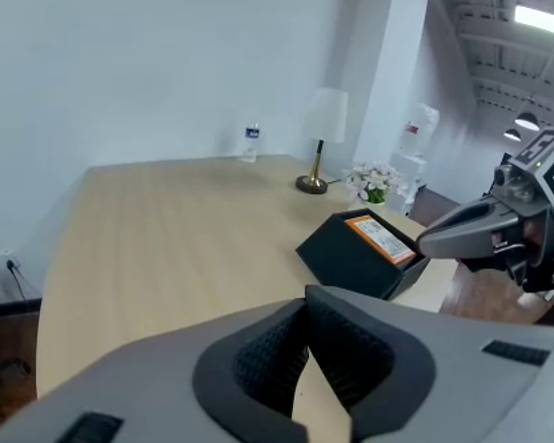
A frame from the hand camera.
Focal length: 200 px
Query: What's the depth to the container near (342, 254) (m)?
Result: 0.377
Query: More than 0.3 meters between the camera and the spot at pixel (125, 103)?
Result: yes
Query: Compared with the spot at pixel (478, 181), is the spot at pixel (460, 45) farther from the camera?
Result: no
